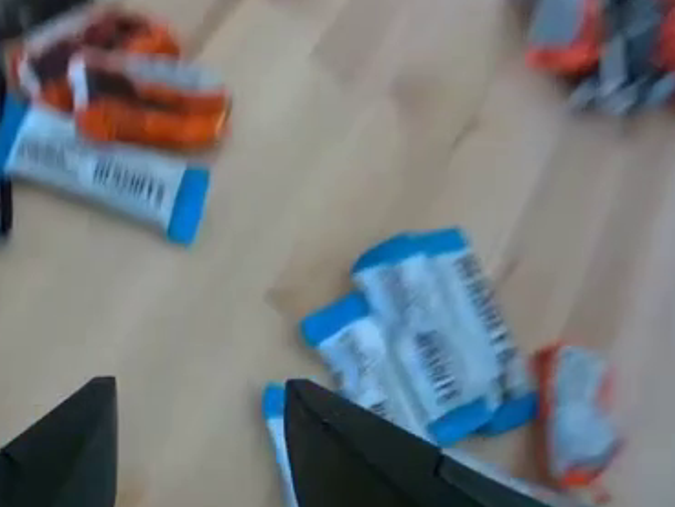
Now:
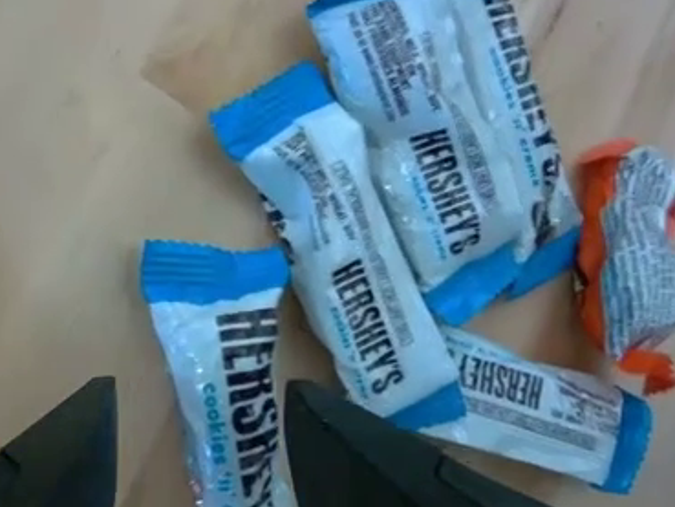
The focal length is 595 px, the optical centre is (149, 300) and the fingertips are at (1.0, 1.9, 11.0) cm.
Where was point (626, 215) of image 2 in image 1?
[561, 386]
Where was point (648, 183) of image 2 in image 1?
[575, 368]
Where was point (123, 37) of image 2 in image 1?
[253, 280]
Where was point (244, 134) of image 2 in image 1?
[319, 332]
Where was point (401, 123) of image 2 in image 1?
[408, 327]
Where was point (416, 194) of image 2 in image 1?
[419, 367]
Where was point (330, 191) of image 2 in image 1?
[366, 363]
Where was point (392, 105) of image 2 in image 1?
[401, 317]
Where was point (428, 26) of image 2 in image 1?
[421, 277]
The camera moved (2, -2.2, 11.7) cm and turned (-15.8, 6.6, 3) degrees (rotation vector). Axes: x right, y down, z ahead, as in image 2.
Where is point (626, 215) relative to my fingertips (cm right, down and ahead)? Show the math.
Same point in image 1: (561, 386)
Lens distortion: small
Without the rotation = (561, 386) rotated by (15.8, -6.6, -3) degrees = (467, 202)
Shift in x = 467 − 626 = -159 px
Pixels from centre = 467 − 149 = 318 px
Depth = (focal length × move right − pixels from centre × move ahead) ÷ shift = (595 × 2 − 318 × 11.7) ÷ (-159) = (1190 − 3720.6) ÷ (-159) = -2530.6 ÷ (-159) = 15.9 cm
Right of the camera ≈ 12.9 cm
Down from the camera ≈ -2.3 cm
From the fingertips = (right, down, depth) − fingertips = (12.9, -2.3, 15.9) − (1.0, 1.9, 11.0) = (11.9, -4.2, 4.9) cm
Between the fingers? no
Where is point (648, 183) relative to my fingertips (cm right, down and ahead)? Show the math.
Same point in image 1: (575, 368)
Lens distortion: small
Without the rotation = (575, 368) rotated by (15.8, -6.6, -3) degrees = (481, 184)
Shift in x = 481 − 648 = -167 px
Pixels from centre = 481 − 149 = 332 px
Depth = (focal length × move right − pixels from centre × move ahead) ÷ shift = (595 × 2 − 332 × 11.7) ÷ (-167) = (1190 − 3884.4) ÷ (-167) = -2694.4 ÷ (-167) = 16.1 cm
Right of the camera ≈ 13.7 cm
Down from the camera ≈ -3.2 cm
From the fingertips = (right, down, depth) − fingertips = (13.7, -3.2, 16.1) − (1.0, 1.9, 11.0) = (12.7, -5.1, 5.1) cm
Between the fingers? no
